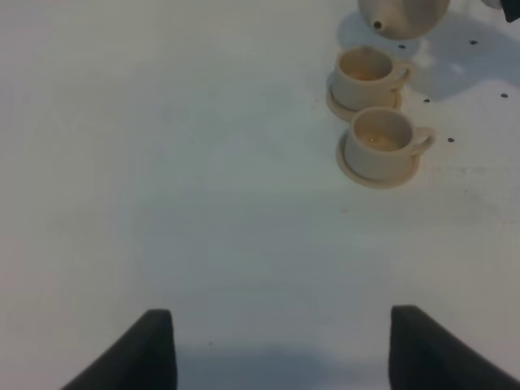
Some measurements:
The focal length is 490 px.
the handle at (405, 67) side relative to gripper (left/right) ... right
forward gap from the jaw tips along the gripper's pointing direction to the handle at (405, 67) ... 35.4 centimeters
